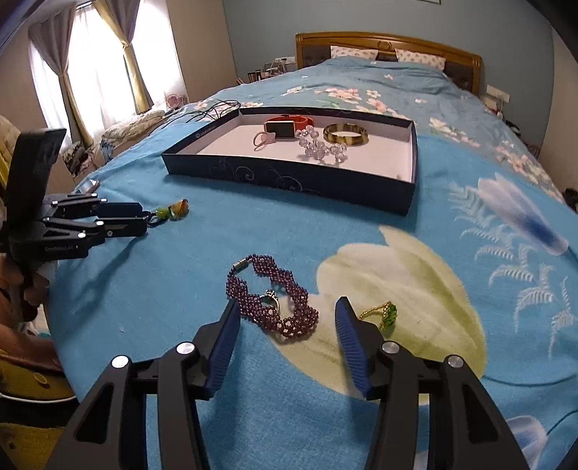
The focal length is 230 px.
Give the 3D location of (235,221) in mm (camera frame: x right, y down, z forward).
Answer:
(-45, -12, 190)

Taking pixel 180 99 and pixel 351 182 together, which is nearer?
pixel 351 182

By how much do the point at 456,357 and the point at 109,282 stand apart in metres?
0.241

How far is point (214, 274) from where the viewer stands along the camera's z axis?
0.502 ft

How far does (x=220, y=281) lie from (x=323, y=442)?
0.383 ft

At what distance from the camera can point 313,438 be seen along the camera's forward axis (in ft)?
0.249

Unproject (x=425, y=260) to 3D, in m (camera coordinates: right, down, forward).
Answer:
(0.095, 0.017, 0.139)

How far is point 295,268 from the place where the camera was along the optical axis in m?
0.150

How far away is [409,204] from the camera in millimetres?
164

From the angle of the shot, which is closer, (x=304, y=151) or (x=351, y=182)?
(x=351, y=182)

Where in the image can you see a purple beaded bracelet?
(271, 301)

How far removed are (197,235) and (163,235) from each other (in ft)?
0.130

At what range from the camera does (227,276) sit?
0.150 m

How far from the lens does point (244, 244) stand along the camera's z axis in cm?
17.0

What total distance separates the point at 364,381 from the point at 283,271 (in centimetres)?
9.3

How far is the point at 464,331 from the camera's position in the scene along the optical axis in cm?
9.8

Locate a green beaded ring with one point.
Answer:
(386, 314)

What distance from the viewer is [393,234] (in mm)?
160

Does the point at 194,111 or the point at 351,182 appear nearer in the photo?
the point at 351,182
